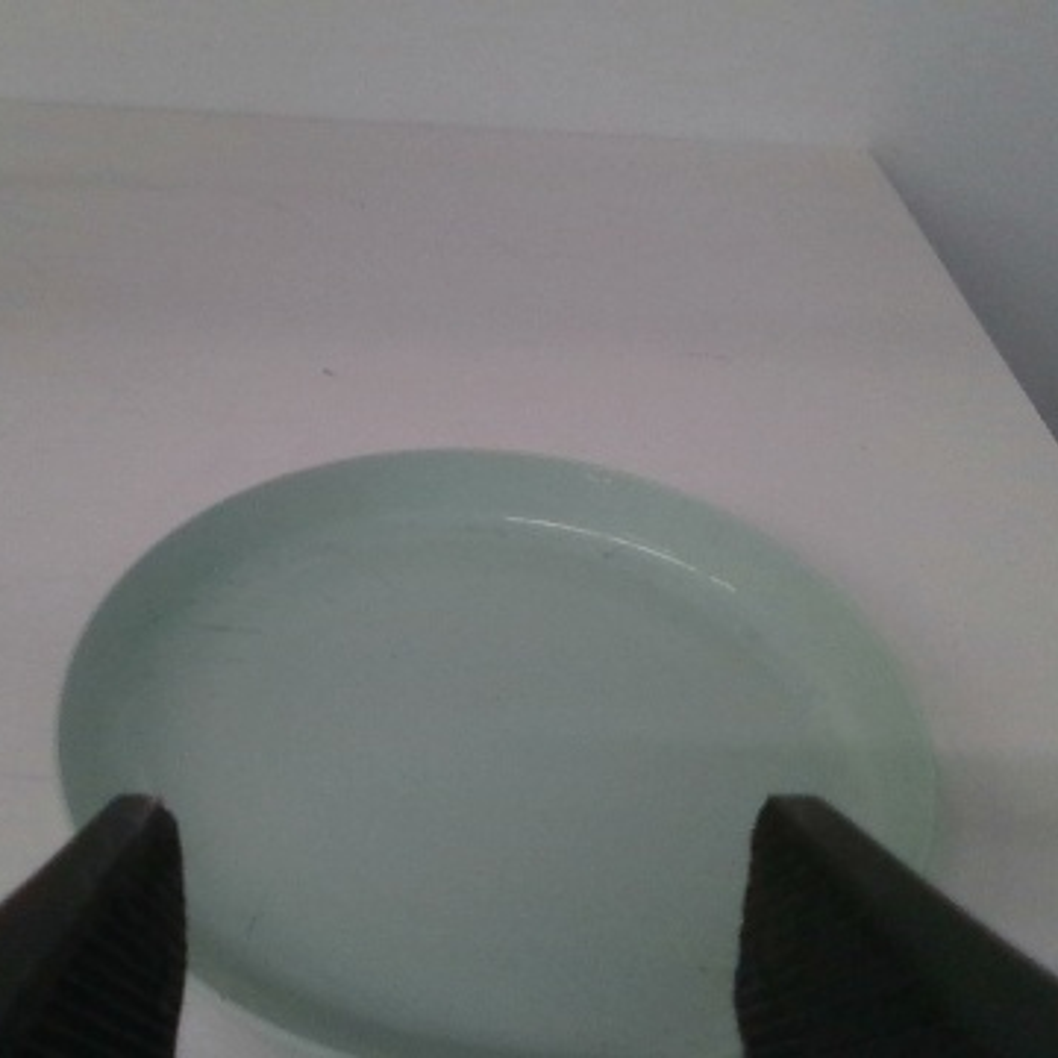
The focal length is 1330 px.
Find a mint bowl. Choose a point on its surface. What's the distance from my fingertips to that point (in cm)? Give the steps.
Where the fingertips would meet: at (477, 880), depth ≈ 11.9 cm
Mint bowl: at (492, 706), depth ≈ 31.4 cm
Ahead = object depth − fingertip depth = 31.4 − 11.9 = 19.5 cm
Right of the fingertips ≈ 1.4 cm
Down from the fingertips ≈ 1.1 cm
Distance = √(ahead² + right² + down²) = √(19.5² + 1.4² + 1.1²) = 19.6 cm
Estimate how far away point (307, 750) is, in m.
0.300
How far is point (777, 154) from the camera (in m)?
0.599
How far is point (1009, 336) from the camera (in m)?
0.656
